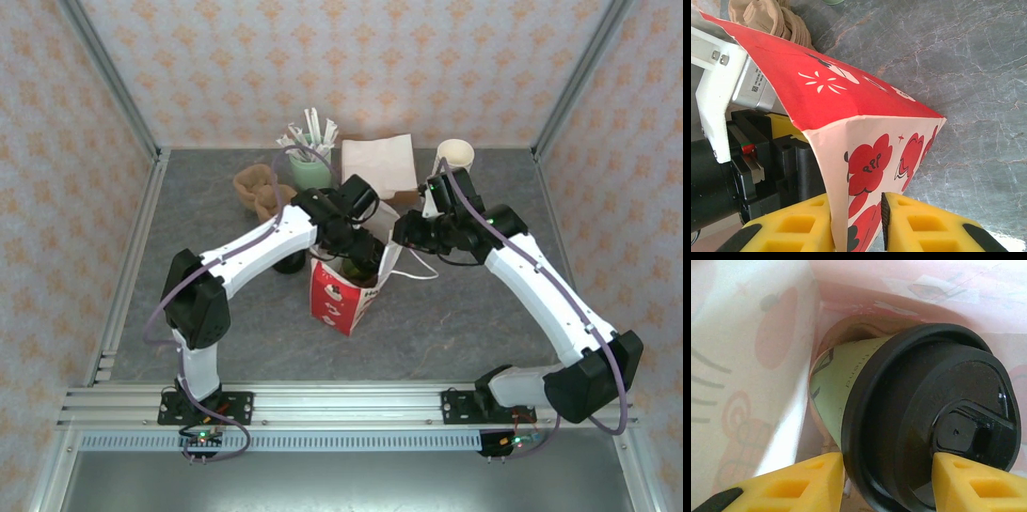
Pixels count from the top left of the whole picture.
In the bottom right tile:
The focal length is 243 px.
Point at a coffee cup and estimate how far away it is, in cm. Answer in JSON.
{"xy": [915, 426], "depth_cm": 8.8}
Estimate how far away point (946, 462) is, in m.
0.08
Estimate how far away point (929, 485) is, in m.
0.10
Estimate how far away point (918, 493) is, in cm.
9.2
